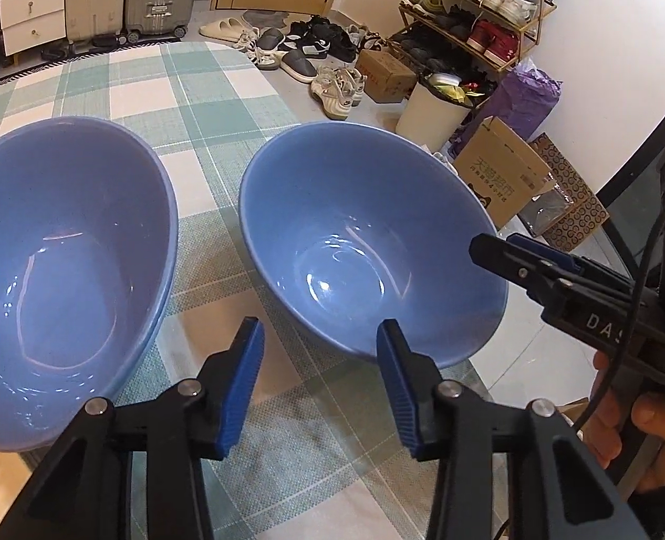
Query: Report the depth value at the surface at (160,426).
Result: The estimated depth of the surface at (160,426) from the camera is 6.3 centimetres.
Query: how much further back is the surface at (379,22) compared to the surface at (343,494)
Result: How much farther the surface at (379,22) is than the surface at (343,494) from the camera: 179.7 centimetres.
Query: closest to cam between the surface at (319,388) and the surface at (356,99)?
Result: Between the surface at (319,388) and the surface at (356,99), the lens is nearest to the surface at (319,388).
Query: Please tell me the depth of the surface at (483,185) as seen from the camera.
Result: The distance between the lens and the surface at (483,185) is 130.9 centimetres.
